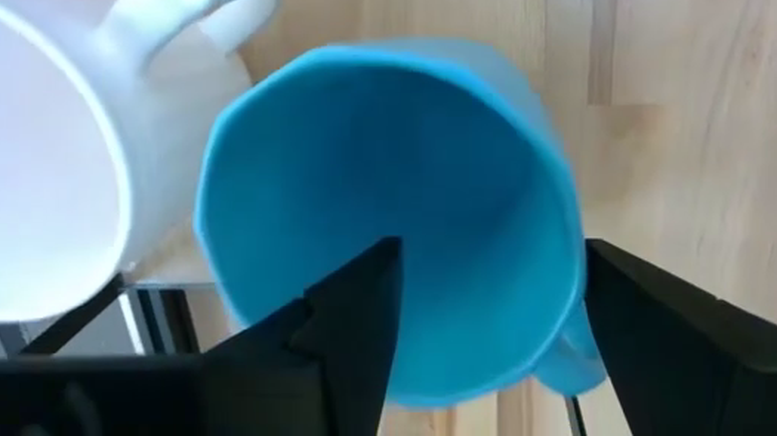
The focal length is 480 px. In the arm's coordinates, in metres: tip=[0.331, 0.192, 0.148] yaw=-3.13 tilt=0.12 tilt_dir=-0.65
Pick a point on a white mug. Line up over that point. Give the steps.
White mug: at (45, 185)
Going straight down, the gripper lands at: (497, 137)
Error right in the picture ≈ -0.109 m
Error up in the picture ≈ 0.015 m (measured parallel to the ground, though from here the point appears below the landing spot)
Picture right, in the arm's axes = (cos(yaw), sin(yaw)) = (cos(-3.13), sin(-3.13)) = (-1.000, -0.012)
Picture up, in the arm's axes = (-sin(yaw), cos(yaw)) = (0.012, -1.000)
Move = error right × picture right + error up × picture up = -0.109 × (-1.000, -0.012) + 0.015 × (0.012, -1.000) = (0.109, -0.014) m
New position = tip + move = (0.331, 0.192) + (0.109, -0.014) = (0.440, 0.178) m
Length of the move = √(0.109² + (-0.014)²) = 0.110 m
Lined up before the move (within 0.02 m)? 0.110 ≥ 0.02, so no
